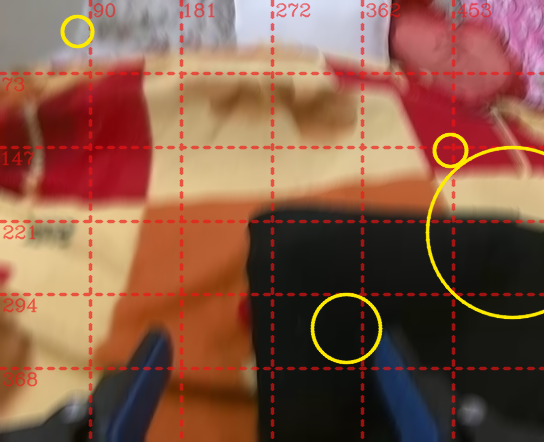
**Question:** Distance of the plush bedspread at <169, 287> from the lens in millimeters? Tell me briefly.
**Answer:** About 218 mm from the camera.

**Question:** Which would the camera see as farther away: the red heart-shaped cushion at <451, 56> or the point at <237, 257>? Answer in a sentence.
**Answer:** The red heart-shaped cushion at <451, 56> is deeper.

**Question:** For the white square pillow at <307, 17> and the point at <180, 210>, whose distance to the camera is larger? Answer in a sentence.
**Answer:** The white square pillow at <307, 17> is the more distant one.

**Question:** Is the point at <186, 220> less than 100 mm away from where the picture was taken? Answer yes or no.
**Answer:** No.

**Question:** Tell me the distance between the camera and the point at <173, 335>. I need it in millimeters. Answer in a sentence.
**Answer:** It's 190 mm away.

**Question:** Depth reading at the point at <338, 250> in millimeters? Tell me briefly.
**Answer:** 169 mm from the camera.

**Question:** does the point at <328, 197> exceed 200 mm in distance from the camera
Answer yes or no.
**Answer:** Yes.

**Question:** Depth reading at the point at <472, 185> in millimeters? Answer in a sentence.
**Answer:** It's 298 mm away.

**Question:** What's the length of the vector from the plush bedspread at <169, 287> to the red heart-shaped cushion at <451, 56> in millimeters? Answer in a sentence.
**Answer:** It's about 927 mm.

